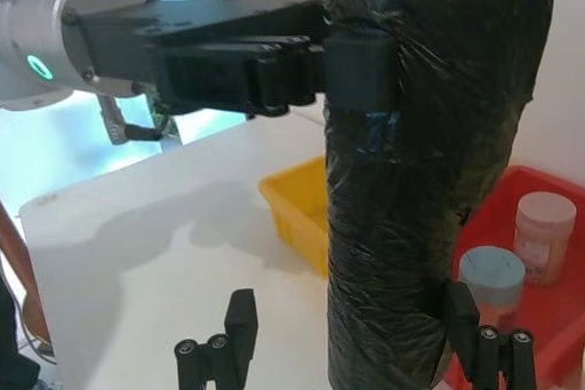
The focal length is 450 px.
1. checking depth order, the pink jar at pixel [547, 214] or the garbage bag at pixel [413, 168] nearer the camera?
Options: the garbage bag | the pink jar
the garbage bag
2. how long is the pink jar at pixel [547, 214] actually, not in the image
Options: 6.2 cm | 8.9 cm
8.9 cm
3. Distance, the garbage bag at pixel [413, 168] to the pink jar at pixel [547, 214]?
Options: 62.3 cm | 32.4 cm | 16.9 cm | 119.6 cm
32.4 cm
